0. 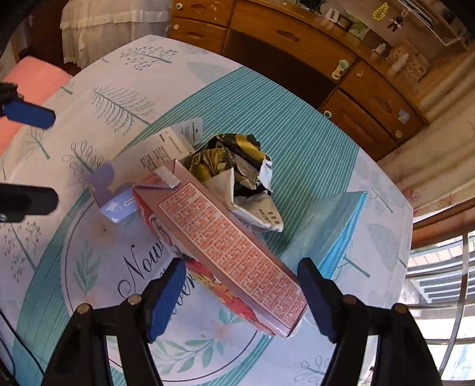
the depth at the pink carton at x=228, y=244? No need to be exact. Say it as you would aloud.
One hundred seven millimetres
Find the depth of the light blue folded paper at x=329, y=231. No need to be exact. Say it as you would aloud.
One hundred thirty-nine millimetres
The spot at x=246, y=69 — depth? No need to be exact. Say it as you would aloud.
Two hundred sixty-five millimetres
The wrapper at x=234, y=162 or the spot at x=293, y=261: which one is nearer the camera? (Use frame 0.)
The wrapper at x=234, y=162
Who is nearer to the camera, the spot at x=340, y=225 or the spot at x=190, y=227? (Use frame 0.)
The spot at x=190, y=227
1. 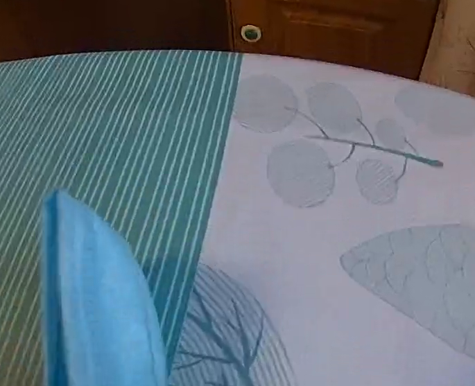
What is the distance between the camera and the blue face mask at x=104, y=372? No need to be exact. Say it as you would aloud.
Eighty-four millimetres
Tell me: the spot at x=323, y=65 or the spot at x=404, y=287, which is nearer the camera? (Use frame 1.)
The spot at x=404, y=287
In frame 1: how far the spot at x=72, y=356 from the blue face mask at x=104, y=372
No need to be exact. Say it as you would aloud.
Eleven millimetres
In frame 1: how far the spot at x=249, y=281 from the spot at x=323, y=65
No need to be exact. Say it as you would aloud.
One hundred thirty-seven millimetres
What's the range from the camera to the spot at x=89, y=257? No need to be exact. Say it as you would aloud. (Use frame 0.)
One hundred twenty-six millimetres
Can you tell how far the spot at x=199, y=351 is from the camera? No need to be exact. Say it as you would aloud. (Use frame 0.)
One hundred seventeen millimetres
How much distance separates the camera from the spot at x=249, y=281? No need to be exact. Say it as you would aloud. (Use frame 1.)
One hundred forty-six millimetres
